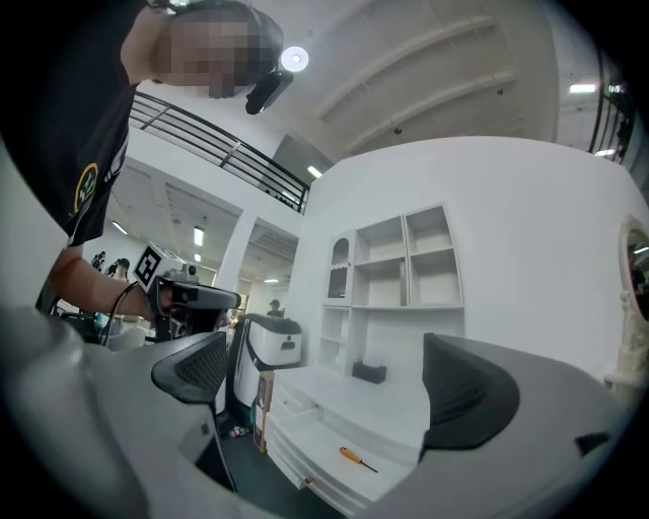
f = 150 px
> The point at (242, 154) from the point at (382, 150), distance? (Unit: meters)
2.117 m
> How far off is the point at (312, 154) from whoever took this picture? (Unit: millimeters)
3692 mm
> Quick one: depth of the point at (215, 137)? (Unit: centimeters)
173.4 cm
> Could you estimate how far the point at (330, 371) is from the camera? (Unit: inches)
37.9 in
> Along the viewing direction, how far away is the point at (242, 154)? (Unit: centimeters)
199.1 cm
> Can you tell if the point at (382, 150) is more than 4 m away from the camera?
nope
